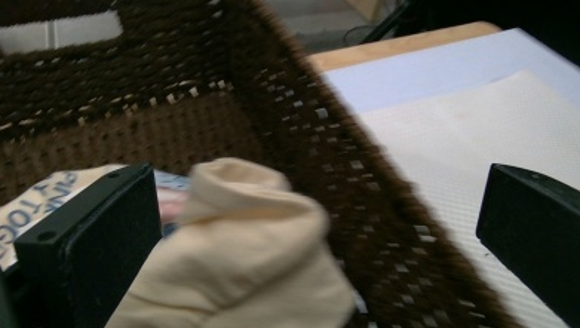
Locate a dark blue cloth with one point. not in view
